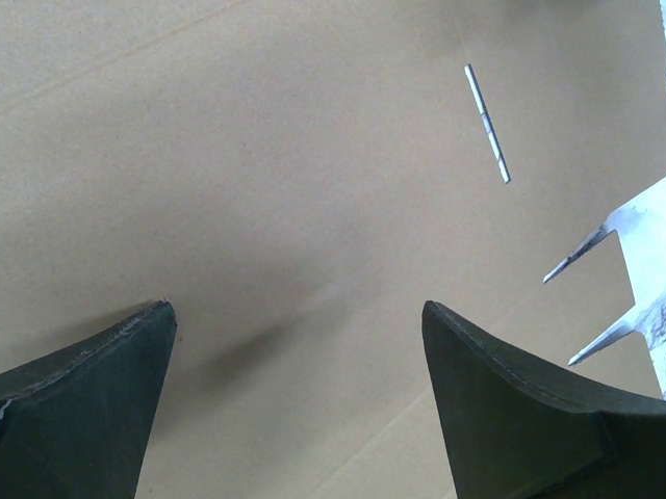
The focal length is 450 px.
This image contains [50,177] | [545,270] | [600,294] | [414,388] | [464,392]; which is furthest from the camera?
[600,294]

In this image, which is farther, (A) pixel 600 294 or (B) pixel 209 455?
(A) pixel 600 294

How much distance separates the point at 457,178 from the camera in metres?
0.210

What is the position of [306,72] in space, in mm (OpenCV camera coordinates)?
(-10, -67, 169)

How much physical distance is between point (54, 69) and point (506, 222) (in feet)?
0.655

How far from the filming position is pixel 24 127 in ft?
0.422

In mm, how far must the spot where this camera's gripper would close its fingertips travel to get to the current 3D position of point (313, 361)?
43

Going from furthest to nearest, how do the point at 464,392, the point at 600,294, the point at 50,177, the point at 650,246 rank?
the point at 650,246 > the point at 600,294 > the point at 50,177 > the point at 464,392

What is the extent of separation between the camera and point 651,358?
312mm

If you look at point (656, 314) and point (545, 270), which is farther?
point (656, 314)

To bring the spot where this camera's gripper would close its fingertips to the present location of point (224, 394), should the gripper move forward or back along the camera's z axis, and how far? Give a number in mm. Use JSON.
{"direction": "forward", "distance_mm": 18}

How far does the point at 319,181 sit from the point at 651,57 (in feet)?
0.768

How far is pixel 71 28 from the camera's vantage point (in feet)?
0.432

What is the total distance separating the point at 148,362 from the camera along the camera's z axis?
12.4cm

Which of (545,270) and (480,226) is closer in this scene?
(480,226)

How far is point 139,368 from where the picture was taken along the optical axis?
118mm

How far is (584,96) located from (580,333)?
0.134m

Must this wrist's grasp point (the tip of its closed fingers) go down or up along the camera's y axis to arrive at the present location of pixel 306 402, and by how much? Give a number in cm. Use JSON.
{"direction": "down", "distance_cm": 4.3}

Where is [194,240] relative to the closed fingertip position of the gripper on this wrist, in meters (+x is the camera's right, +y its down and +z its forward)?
(-0.036, -0.024, 0.007)

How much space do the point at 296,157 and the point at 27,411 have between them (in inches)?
4.81

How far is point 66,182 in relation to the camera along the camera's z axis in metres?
0.135

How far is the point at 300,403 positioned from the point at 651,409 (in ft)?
0.456

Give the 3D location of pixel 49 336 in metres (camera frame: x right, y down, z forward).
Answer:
(-0.089, 0.027, 0.137)

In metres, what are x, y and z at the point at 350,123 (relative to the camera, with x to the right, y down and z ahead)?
(0.007, -0.050, 0.180)

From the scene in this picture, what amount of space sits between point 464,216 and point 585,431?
0.528ft

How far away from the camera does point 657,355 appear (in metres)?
0.314

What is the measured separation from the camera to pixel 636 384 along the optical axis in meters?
0.303
